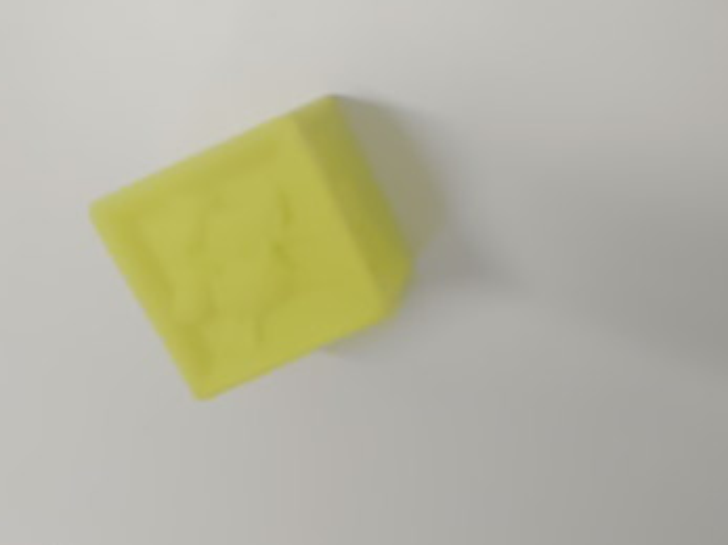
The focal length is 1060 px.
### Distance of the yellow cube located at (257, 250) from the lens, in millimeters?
255

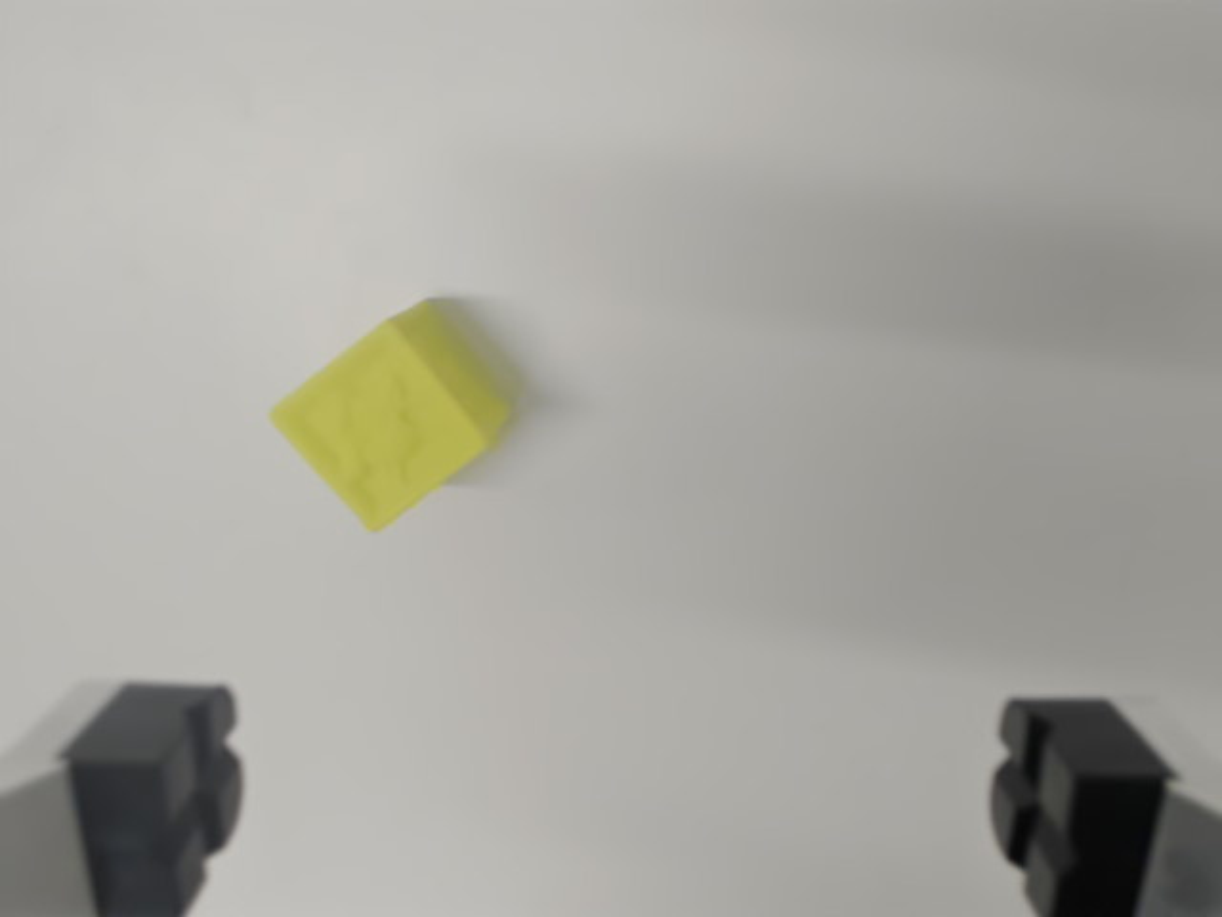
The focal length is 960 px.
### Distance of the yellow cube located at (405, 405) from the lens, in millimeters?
326

